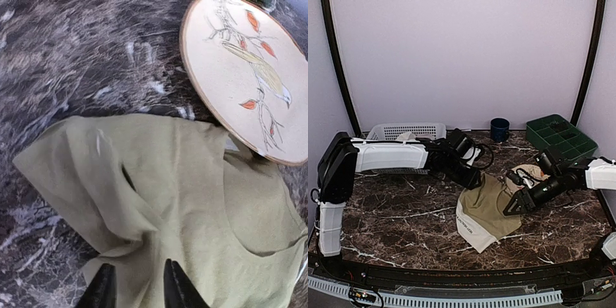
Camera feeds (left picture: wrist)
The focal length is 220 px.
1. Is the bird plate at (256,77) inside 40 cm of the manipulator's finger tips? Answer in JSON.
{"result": true}
